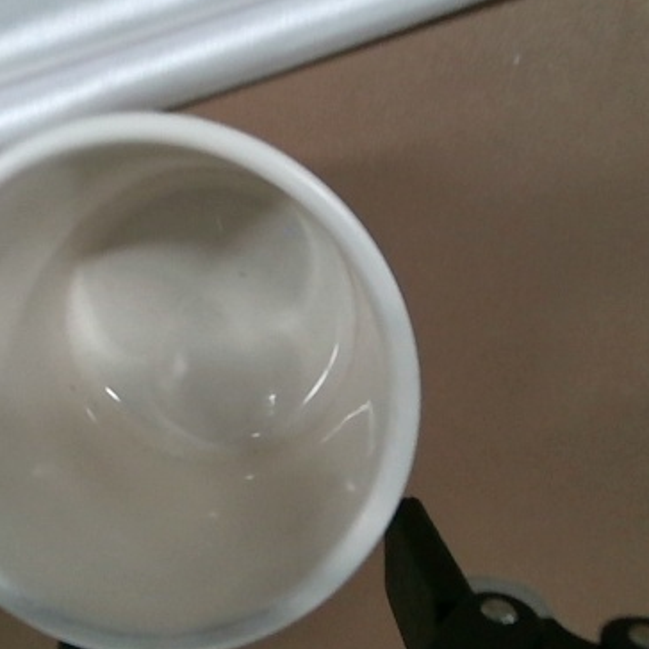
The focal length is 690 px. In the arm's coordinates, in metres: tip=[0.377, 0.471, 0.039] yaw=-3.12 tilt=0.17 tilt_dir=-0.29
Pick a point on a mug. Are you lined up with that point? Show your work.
Mug: pixel (154, 382)
Where the gripper would land: (185, 510)
Offset right in the picture ≈ -0.013 m
Offset up in the picture ≈ 0.024 m
Picture right, in the arm's axes = (cos(yaw), sin(yaw)) = (cos(-3.12), sin(-3.12)) = (-1.000, -0.022)
Picture up, in the arm's axes = (-sin(yaw), cos(yaw)) = (0.022, -1.000)
Move = offset right × picture right + offset up × picture up = -0.013 × (-1.000, -0.022) + 0.024 × (0.022, -1.000) = (0.014, -0.024) m
Target = tip + move = (0.377, 0.471) + (0.014, -0.024) = (0.391, 0.447) m
Distance to move = √(0.014² + (-0.024)²) = 0.028 m
Lined up (within 0.02 m)? 0.028 ≥ 0.02, so no
